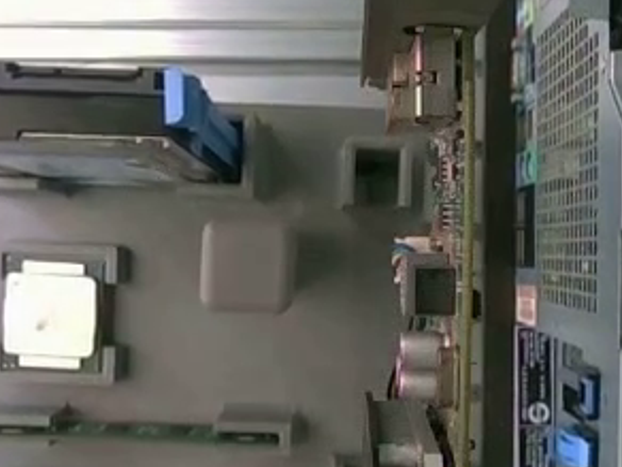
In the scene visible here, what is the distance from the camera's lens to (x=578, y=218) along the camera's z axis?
0.29 meters

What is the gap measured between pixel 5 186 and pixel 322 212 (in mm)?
144

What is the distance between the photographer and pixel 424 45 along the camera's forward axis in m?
0.13

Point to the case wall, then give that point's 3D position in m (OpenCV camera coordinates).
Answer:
[567,180], at (0.096, -0.020, 0.308)

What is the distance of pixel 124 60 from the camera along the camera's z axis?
16.73 inches

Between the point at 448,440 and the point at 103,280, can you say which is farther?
the point at 103,280

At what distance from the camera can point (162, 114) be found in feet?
0.86

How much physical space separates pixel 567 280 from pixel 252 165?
0.483 ft

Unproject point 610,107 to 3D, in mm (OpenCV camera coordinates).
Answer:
(93, -39, 255)

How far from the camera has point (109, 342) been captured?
41.0cm

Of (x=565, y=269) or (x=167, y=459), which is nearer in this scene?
(x=565, y=269)

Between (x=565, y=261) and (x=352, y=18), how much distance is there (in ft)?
0.58

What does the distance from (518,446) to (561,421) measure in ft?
0.08

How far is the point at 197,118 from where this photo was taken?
265 mm

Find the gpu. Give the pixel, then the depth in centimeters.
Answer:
(442, 286), 14.1 centimeters

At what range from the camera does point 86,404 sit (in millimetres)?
412

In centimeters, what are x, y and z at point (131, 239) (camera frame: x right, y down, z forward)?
(-8.6, 0.3, 41.3)

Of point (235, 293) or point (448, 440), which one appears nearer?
point (448, 440)

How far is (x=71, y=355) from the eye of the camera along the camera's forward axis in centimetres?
39.9
